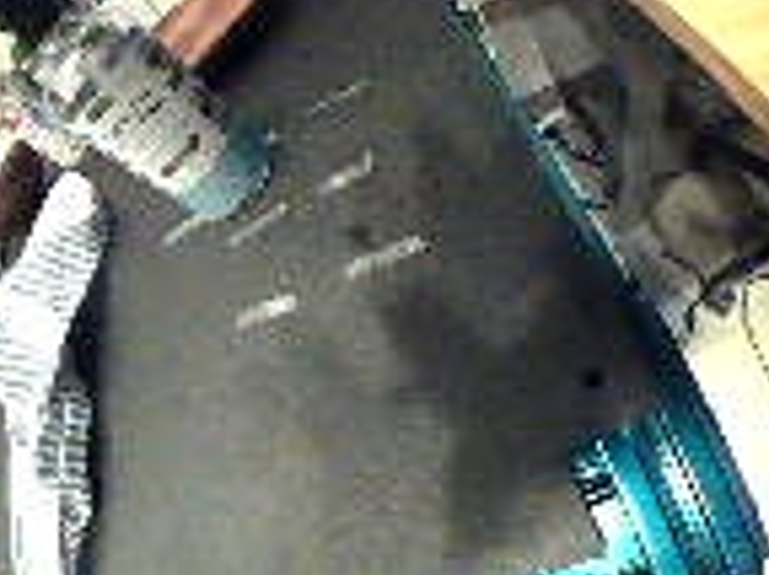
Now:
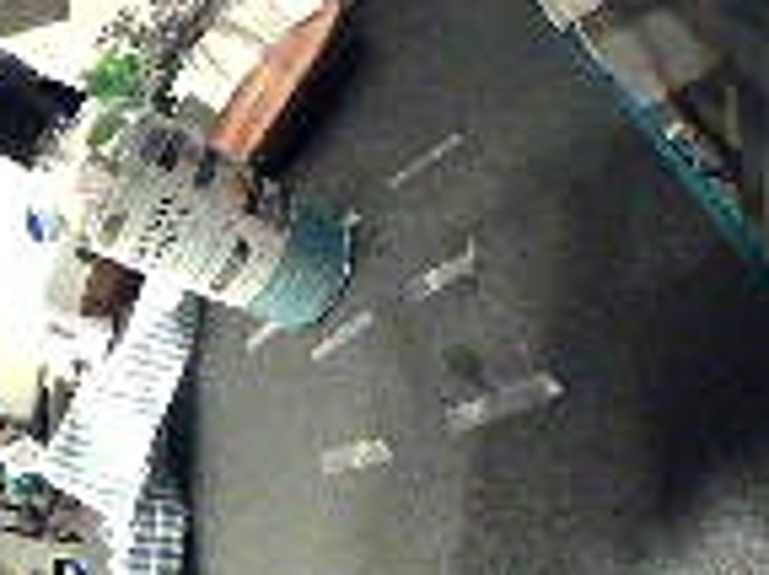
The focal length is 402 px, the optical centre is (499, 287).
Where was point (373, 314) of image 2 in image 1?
[286, 206]
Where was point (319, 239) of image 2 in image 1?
[251, 145]
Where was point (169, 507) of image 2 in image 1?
[77, 399]
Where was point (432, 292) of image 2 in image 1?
[336, 189]
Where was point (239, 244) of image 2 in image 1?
[193, 137]
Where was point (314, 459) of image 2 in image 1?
[228, 322]
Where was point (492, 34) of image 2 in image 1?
[404, 8]
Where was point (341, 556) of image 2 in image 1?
[250, 394]
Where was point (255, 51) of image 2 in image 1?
out of view
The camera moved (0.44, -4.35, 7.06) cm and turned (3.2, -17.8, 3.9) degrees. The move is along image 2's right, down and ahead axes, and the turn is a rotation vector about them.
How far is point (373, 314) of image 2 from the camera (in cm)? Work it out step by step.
Same point in image 1: (286, 206)
Lens distortion: too large to triangulate
Depth ≈ 19.5 cm
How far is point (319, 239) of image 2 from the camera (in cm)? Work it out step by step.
Same point in image 1: (251, 145)
Lens distortion: too large to triangulate
Depth ≈ 20.0 cm
